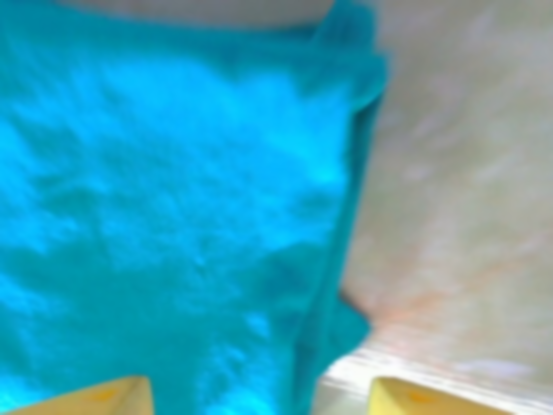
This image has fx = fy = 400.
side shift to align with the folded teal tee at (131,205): 48 mm to the left
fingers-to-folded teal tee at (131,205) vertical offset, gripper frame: 13 mm up
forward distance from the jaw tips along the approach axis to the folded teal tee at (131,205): 67 mm
